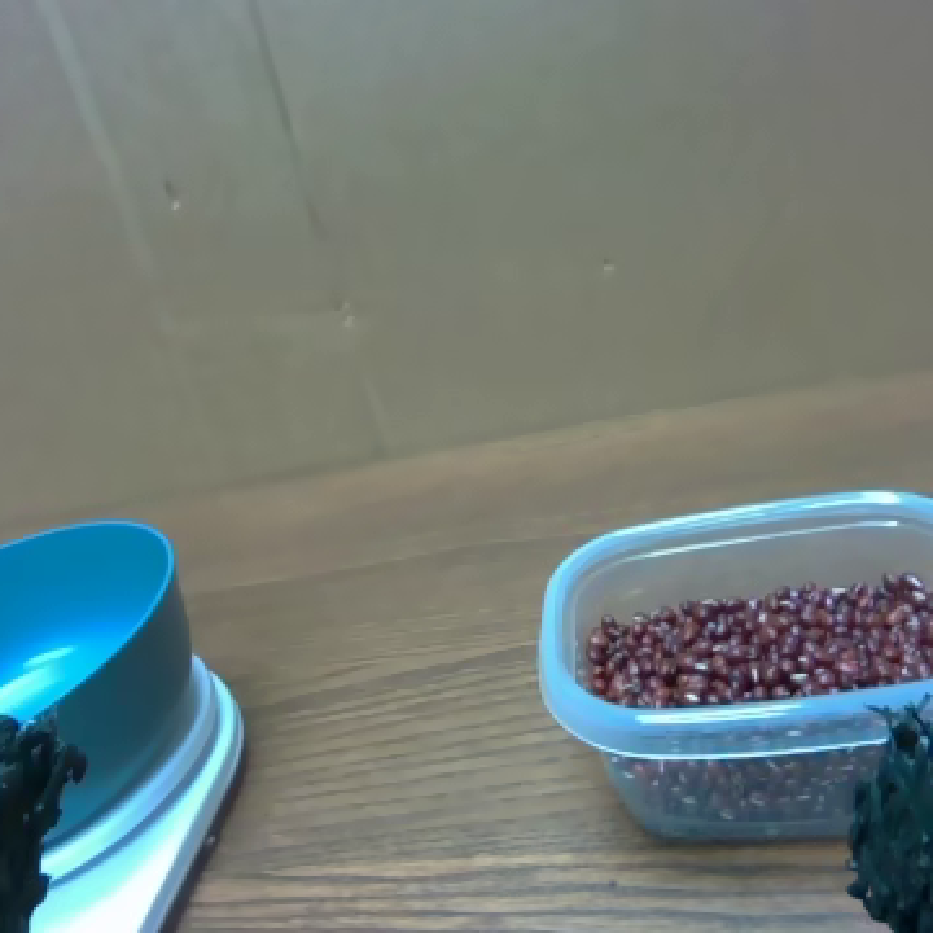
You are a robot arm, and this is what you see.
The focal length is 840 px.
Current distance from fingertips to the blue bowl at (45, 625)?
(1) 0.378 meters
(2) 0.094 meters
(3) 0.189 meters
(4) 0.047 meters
1
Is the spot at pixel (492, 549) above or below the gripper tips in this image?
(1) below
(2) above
2
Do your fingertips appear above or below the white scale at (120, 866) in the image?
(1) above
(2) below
1
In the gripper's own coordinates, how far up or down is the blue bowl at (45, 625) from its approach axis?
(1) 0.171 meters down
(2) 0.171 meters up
1
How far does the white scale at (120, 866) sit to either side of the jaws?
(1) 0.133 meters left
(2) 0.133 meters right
1
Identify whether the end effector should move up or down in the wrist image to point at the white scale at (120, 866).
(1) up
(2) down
2
